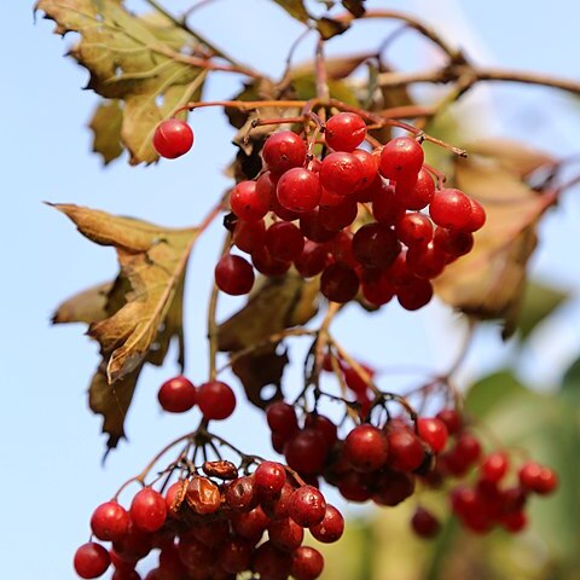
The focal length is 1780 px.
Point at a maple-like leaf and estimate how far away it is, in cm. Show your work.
Location: (128, 306)
Edges: (114, 446), (138, 221)
Apparent span = √((138 − 114)² + (446 − 221)²) = 226 px
Actual span ≈ 5.3 cm
Distance from the camera = focal length × actual span / apparent span = 1780 × 5.3 / 226 = 41.7 cm
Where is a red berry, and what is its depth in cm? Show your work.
Location: (366, 448)
Edges: (360, 425), (371, 470)
Apparent span = √((371 − 360)² + (470 − 425)²) = 46 px
Actual span ≈ 1.0 cm
Distance from the camera = focal length × actual span / apparent span = 1780 × 1.0 / 46 = 38.7 cm
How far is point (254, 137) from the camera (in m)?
0.391
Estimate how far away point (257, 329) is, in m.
0.444
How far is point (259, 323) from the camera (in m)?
0.445
